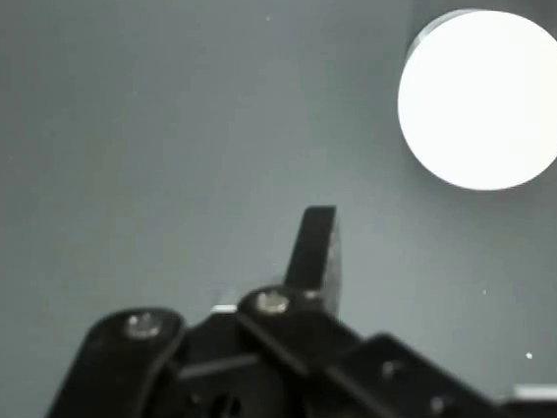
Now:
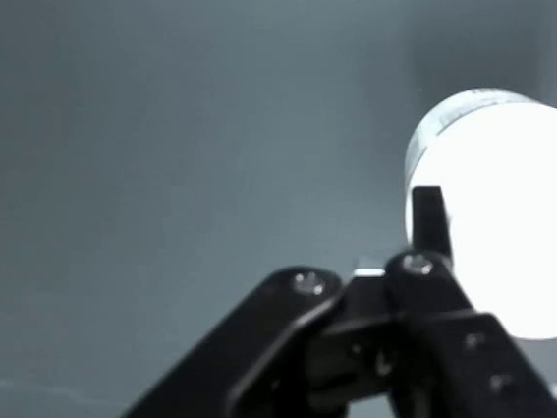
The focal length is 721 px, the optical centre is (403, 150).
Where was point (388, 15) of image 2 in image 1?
out of view
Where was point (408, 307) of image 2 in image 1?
on the gripper
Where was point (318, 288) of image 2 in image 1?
on the gripper
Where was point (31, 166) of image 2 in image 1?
out of view
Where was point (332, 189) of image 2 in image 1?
[165, 108]
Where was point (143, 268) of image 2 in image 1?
out of view
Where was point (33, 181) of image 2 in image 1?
out of view
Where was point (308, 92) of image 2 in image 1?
[151, 2]
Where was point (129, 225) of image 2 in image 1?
out of view
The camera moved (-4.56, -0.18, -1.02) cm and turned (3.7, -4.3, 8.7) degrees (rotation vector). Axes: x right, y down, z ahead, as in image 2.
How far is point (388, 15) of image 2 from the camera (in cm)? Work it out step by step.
Same point in image 1: out of view, so can't triangulate
Depth by eye ≈ 30.7 cm
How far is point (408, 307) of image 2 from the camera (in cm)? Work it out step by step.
Same point in image 1: it moves with the camera, so can't triangulate
Depth by eye ≈ 11.3 cm
